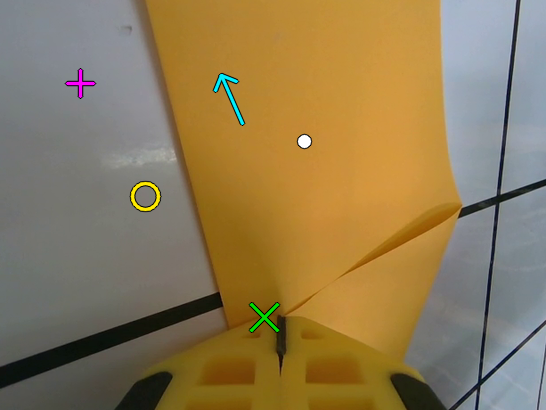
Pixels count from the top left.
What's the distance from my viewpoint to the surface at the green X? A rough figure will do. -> Approximately 4 inches
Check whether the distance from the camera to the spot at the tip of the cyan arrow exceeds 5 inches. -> Nope
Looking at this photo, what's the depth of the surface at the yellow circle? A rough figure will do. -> Approximately 3 inches
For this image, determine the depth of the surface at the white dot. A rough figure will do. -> Approximately 4 inches
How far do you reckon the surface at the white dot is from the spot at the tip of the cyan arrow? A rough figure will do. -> Approximately 1 inch
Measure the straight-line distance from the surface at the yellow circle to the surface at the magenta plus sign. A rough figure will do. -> Approximately 1 inch
